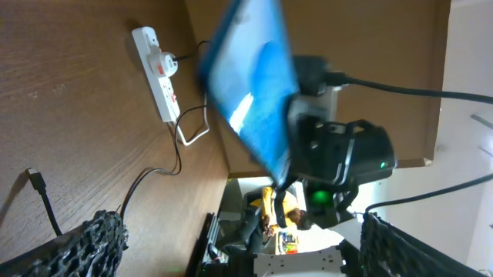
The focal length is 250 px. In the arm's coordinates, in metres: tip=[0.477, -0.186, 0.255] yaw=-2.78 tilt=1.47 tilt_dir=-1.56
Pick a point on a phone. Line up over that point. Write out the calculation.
Phone: at (247, 77)
Going straight down, the gripper lands: left of the image
Offset right in the image ≈ -0.019 m, after correcting for the viewing angle (in raw pixels, the point is right of the landing spot)
Offset up in the image ≈ 0.070 m
Image right, in the arm's axes = (cos(yaw), sin(yaw)) = (cos(-2.78), sin(-2.78)) = (-0.935, -0.354)
Image up, in the arm's axes = (-sin(yaw), cos(yaw)) = (0.354, -0.935)
Move = offset right × image right + offset up × image up = -0.019 × (-0.935, -0.354) + 0.070 × (0.354, -0.935) = (0.043, -0.059) m
Goal = tip + move = (0.477, -0.186) + (0.043, -0.059) = (0.520, -0.245) m
Length of the move = √(0.043² + (-0.059)²) = 0.073 m
Already lined up (within 0.02 m)? 0.073 ≥ 0.02, so no
